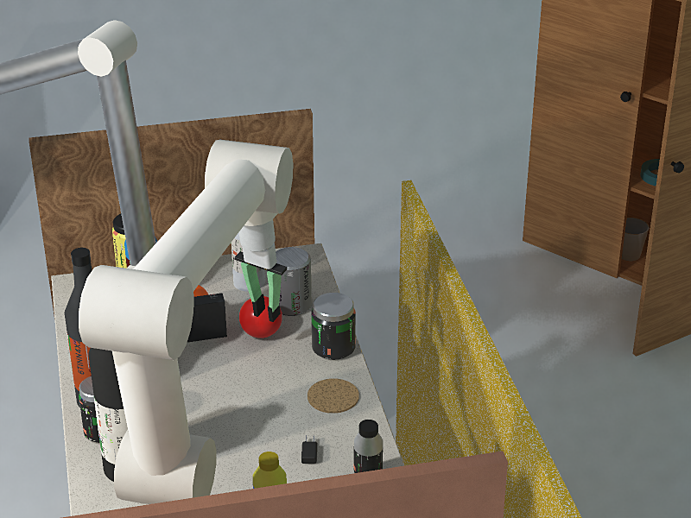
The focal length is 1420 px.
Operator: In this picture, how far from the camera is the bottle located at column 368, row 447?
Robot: Approx. 7.2 ft
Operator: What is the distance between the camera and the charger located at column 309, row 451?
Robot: Approx. 7.5 ft
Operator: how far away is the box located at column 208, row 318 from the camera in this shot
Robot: Approx. 8.3 ft
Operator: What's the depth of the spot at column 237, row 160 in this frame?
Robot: Approx. 7.3 ft
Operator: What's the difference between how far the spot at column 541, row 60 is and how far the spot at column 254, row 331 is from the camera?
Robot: Approx. 4.1 ft
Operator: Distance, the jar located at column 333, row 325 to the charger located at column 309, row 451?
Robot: Approx. 0.9 ft
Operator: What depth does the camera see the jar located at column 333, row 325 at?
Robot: Approx. 8.1 ft
